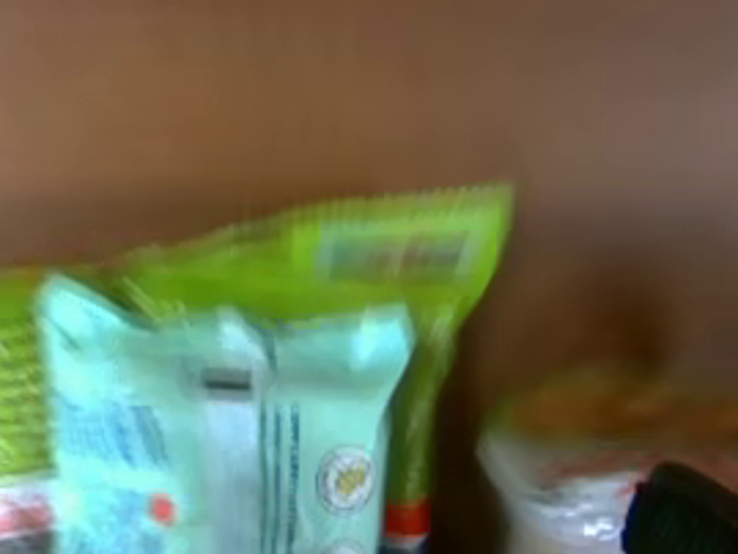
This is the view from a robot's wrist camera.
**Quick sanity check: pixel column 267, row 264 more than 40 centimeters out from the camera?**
no

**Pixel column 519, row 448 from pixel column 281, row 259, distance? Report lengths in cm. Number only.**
7.0

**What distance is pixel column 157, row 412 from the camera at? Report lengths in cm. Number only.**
20.1

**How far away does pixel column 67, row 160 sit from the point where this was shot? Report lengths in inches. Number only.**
8.6

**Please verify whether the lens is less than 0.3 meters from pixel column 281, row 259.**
yes

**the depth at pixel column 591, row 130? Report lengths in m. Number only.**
0.259

